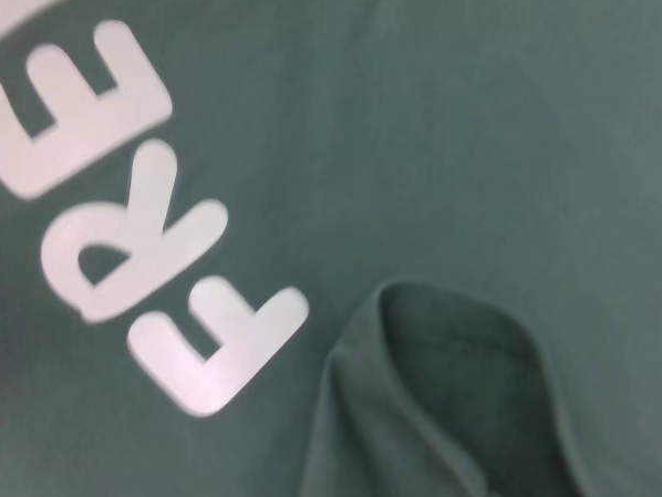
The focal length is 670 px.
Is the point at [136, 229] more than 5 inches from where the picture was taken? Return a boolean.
true
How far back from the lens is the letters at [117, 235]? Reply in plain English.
It's 7.7 inches away.
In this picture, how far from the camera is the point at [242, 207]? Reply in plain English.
Estimated at 8.2 inches.
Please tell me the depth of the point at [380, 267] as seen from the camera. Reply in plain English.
8.6 inches.
